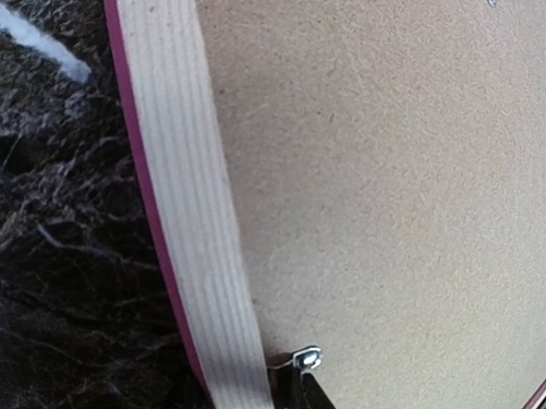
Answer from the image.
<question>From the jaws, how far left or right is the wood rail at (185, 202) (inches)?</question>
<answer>It's 0.5 inches to the left.</answer>
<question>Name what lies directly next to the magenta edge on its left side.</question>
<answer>a black, white-veined marble-like surface</answer>
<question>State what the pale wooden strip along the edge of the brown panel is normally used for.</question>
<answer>It frames the panel and stiffens its edge.</answer>
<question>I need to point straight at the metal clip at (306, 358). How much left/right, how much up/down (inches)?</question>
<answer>0.7 inches to the right and 0.1 inches up, then it's aligned.</answer>
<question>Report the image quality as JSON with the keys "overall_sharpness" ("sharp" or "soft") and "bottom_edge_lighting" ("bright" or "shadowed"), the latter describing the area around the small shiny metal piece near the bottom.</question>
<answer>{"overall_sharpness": "soft", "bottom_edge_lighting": "shadowed"}</answer>
